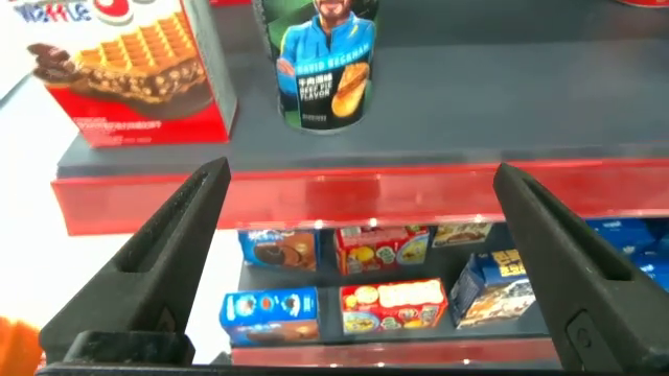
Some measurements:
1. distance from camera to the surface at (162, 87) in cm? Use a full sentence.
The depth at the surface at (162, 87) is 18.8 cm.
2. distance from camera to the surface at (193, 204) in cm? Use a full sentence.
The depth at the surface at (193, 204) is 9.8 cm.
3. distance from camera to the surface at (558, 87) in cm? Use a full sentence.
The depth at the surface at (558, 87) is 24.5 cm.
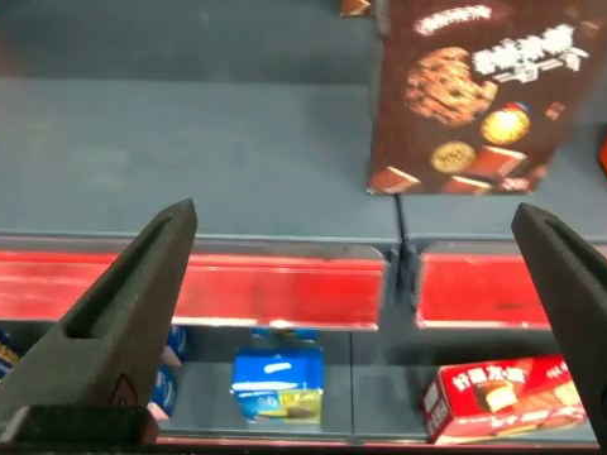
4. distance from camera to the surface at (319, 378) in cm? Use a full sentence.
The depth at the surface at (319, 378) is 42.8 cm.
5. distance from camera to the surface at (314, 130) in cm? Use a full sentence.
The depth at the surface at (314, 130) is 25.0 cm.
6. distance from camera to the surface at (213, 85) in cm? Use a full sentence.
The depth at the surface at (213, 85) is 28.4 cm.
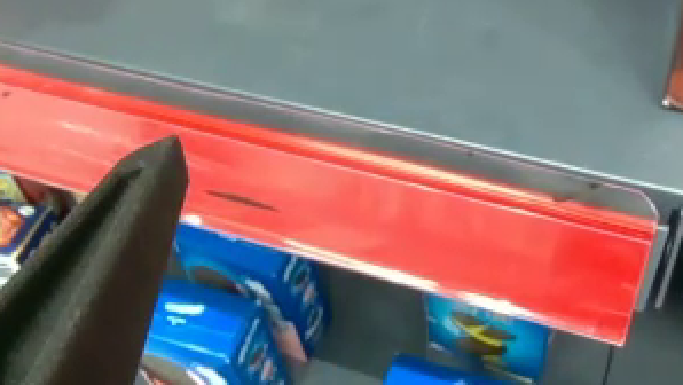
7. distance from camera to the surface at (496, 115) in cm? Use a full sentence.
The depth at the surface at (496, 115) is 21.6 cm.
8. distance from camera to the surface at (608, 195) in cm? Use a full sentence.
The depth at the surface at (608, 195) is 19.5 cm.
9. distance from camera to the surface at (397, 338) in cm? Use a full sentence.
The depth at the surface at (397, 338) is 60.6 cm.
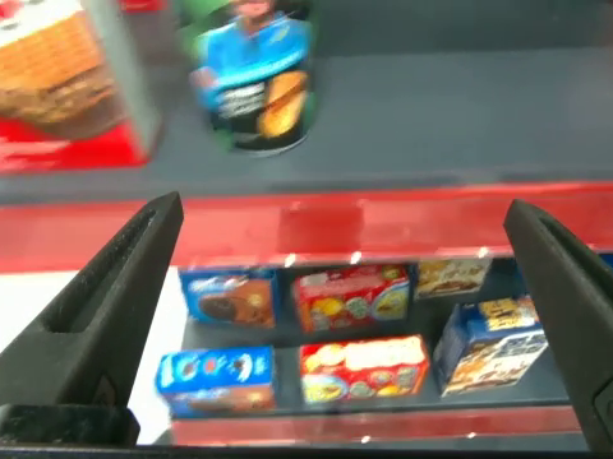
10. distance from camera to the surface at (450, 177) in cm? Use a full sentence.
The depth at the surface at (450, 177) is 21.6 cm.
11. distance from camera to the surface at (273, 237) in cm? Use a full sentence.
The depth at the surface at (273, 237) is 22.3 cm.
12. distance from camera to the surface at (13, 392) in cm? Use a full sentence.
The depth at the surface at (13, 392) is 6.5 cm.
